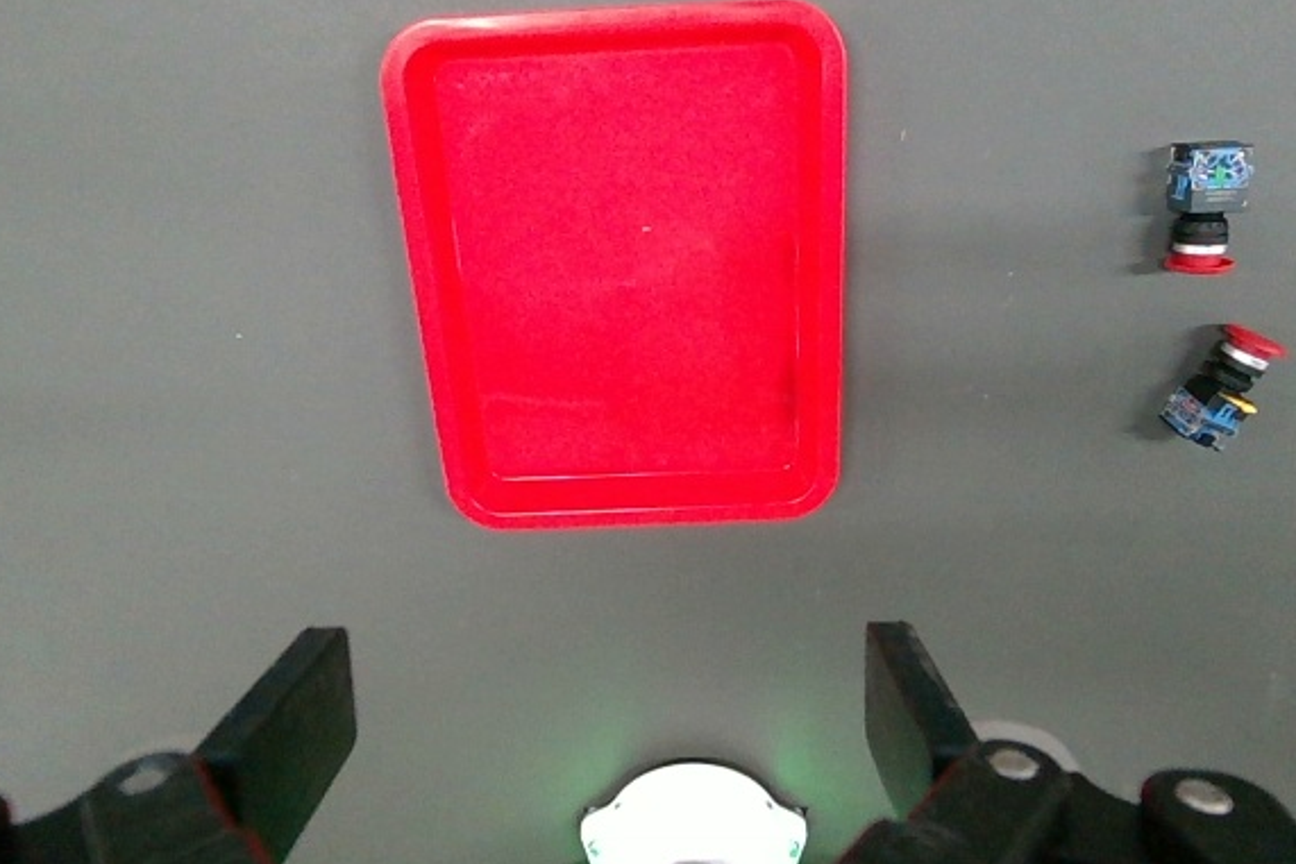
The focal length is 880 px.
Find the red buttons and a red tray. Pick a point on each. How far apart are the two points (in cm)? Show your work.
Red buttons: at (1204, 214), depth ~ 53.3 cm
Red tray: at (618, 259), depth ~ 56.3 cm
Offset across the image ~ 36.0 cm
Depth offset = 56.3 - 53.3 = 3.0 cm
Total distance = sqrt(offset across the image**2 + depth offset**2) = sqrt(36.0**2 + 3.0**2) = 36.1 cm
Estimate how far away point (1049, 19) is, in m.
0.509
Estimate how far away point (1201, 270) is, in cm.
53.3
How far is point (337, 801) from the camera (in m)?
0.736
